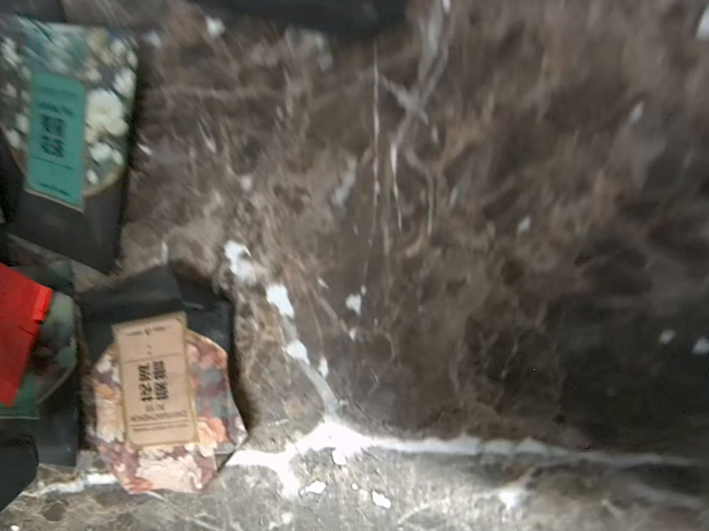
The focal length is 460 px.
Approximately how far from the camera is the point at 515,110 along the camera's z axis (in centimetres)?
15.9

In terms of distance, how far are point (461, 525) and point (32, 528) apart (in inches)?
8.05

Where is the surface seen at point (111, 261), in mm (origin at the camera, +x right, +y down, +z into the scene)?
(-105, -2, 184)

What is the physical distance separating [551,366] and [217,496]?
0.428ft

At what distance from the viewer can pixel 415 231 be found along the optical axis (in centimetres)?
16.4

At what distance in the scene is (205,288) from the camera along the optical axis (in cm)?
17.9

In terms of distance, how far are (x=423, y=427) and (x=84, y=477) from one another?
158 millimetres

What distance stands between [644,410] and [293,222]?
0.119 meters

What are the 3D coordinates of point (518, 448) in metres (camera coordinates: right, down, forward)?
(0.050, 0.055, 0.156)

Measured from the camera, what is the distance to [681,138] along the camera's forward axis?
151mm

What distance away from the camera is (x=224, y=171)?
0.178 m

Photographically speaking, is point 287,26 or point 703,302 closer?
point 703,302

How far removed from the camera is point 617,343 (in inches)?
6.01

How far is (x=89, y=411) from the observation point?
188 mm

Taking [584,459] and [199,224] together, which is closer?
[584,459]

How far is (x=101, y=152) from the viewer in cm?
17.8

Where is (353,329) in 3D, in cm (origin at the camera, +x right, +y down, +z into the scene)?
(-0.2, 2.2, 16.7)

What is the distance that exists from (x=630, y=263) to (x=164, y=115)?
167 millimetres

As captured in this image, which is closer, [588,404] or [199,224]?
[588,404]

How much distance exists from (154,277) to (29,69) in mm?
101

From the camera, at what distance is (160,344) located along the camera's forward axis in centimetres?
17.8
